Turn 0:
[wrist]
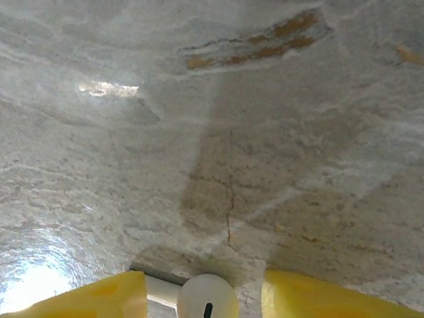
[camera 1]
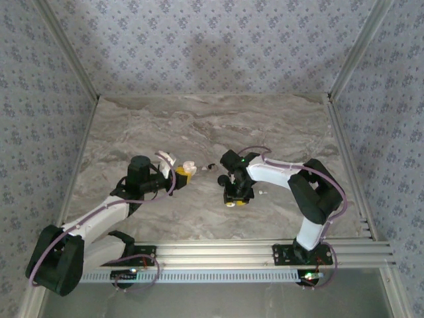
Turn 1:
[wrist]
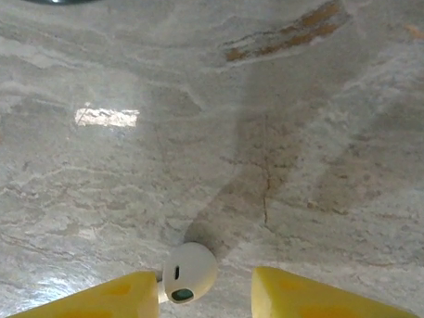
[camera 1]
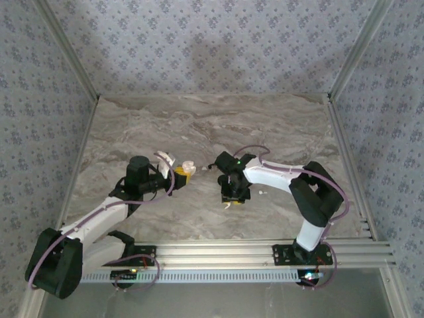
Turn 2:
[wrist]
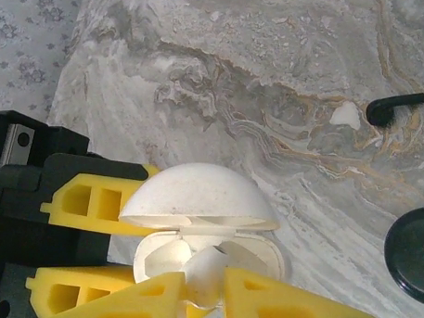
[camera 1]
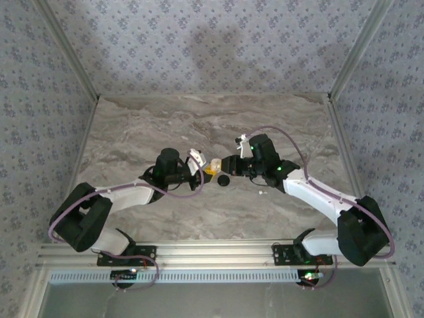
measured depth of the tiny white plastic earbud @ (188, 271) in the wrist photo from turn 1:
9.6 cm
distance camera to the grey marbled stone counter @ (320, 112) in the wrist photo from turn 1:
7.8 cm
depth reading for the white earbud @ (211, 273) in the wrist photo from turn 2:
9.1 cm
